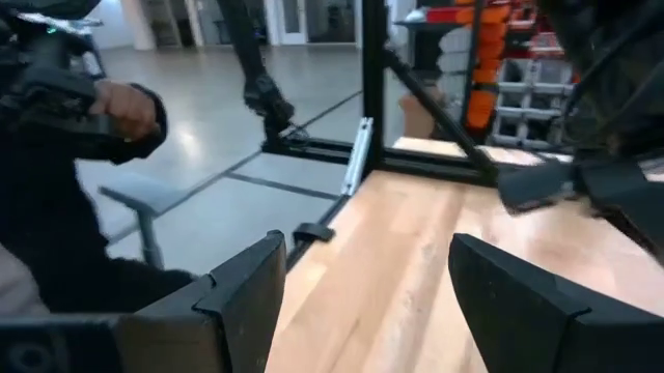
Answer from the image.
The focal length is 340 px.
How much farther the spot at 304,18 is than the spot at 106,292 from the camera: 5.043 m.
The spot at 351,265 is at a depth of 0.438 m.
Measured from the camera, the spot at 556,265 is 0.412 m away.
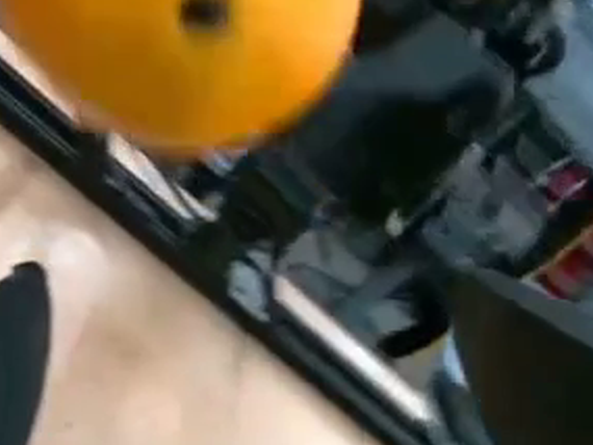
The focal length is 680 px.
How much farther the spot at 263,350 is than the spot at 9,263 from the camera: 0.213 m.
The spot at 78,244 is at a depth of 0.515 m.
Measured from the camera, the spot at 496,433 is 0.100 m away.
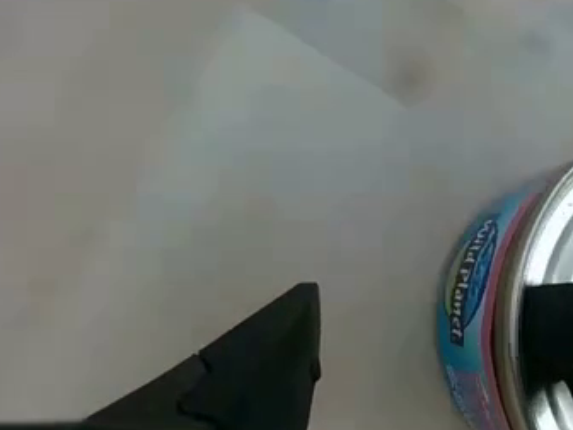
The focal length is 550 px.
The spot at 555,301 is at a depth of 0.087 m.
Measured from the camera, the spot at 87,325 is 0.103 m away.
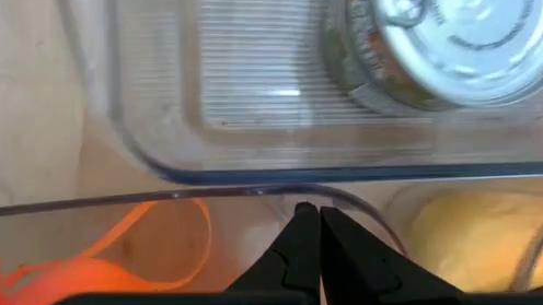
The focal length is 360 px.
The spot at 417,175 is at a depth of 0.195 m.
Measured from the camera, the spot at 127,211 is 0.175 m away.
